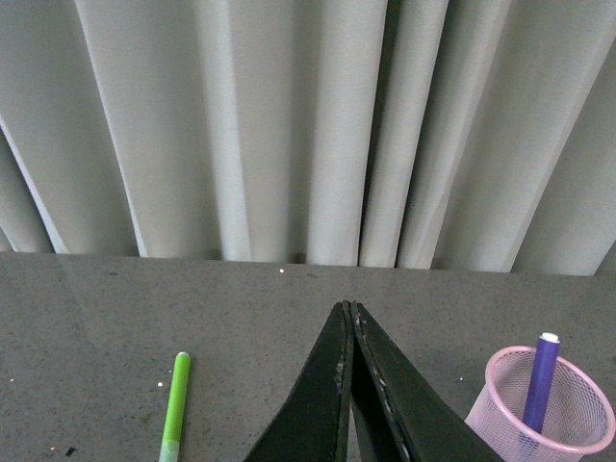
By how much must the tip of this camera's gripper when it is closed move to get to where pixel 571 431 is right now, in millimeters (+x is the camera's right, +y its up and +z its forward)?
(208, -139, 211)

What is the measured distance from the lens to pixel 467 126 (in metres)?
0.45

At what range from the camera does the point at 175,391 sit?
14.85 inches

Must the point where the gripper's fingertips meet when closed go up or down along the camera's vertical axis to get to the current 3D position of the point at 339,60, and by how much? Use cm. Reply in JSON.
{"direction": "up", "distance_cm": 21.3}

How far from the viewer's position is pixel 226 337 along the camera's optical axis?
45.5cm

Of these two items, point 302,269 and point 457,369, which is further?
point 302,269

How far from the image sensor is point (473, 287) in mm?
557

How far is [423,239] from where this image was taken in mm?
551

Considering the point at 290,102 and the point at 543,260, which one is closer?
the point at 290,102

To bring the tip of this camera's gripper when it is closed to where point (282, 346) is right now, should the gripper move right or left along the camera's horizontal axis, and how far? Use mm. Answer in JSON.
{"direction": "left", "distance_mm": 38}

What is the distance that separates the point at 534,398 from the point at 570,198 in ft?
1.17

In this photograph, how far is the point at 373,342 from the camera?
8.1 centimetres

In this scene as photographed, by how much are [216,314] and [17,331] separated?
0.23 meters

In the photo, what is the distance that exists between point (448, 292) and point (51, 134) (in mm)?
562

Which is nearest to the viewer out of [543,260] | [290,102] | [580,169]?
[290,102]

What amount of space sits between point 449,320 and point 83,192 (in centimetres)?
52.9

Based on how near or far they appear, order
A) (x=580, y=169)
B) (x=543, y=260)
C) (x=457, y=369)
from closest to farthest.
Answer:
(x=457, y=369) < (x=580, y=169) < (x=543, y=260)

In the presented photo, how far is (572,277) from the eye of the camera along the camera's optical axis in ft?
1.93

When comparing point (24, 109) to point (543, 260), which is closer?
point (24, 109)

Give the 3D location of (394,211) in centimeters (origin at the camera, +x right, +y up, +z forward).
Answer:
(11.9, 3.5, 52.7)

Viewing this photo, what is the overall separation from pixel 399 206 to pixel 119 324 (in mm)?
388

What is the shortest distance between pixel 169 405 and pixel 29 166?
0.35 m

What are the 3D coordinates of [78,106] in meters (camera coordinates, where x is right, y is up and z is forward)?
(-0.287, 0.163, 0.477)

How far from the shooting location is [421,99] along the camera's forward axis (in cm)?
43.2

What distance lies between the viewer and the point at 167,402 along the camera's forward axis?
378 mm

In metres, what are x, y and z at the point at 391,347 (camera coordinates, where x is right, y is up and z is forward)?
(0.017, -0.023, 0.080)

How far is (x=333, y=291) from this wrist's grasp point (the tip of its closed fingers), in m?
0.44
